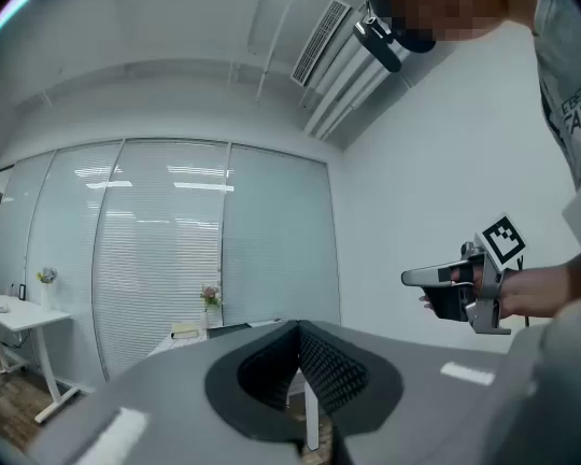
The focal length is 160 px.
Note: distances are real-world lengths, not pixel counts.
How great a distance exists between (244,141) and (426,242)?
6.264 ft

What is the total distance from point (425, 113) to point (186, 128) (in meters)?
2.332

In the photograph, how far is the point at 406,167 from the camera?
1232mm

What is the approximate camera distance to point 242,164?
1.520 meters

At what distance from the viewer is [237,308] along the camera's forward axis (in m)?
1.179

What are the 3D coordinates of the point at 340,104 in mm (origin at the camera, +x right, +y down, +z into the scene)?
(541, -1469, 1552)

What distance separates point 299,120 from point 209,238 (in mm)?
1869

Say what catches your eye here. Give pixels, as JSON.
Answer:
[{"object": "box", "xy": [229, 330]}]

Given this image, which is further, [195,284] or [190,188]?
[190,188]

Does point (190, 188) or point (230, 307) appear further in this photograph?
point (190, 188)

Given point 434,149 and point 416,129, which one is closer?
point 434,149

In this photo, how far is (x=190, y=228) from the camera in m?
1.220

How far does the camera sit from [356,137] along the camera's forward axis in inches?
75.10

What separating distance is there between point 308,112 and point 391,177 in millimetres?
1561

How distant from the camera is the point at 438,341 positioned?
0.730 metres

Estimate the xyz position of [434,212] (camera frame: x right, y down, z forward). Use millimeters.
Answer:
(1084, -170, 972)

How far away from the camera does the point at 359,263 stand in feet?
5.145

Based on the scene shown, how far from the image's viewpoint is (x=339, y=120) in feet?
5.725
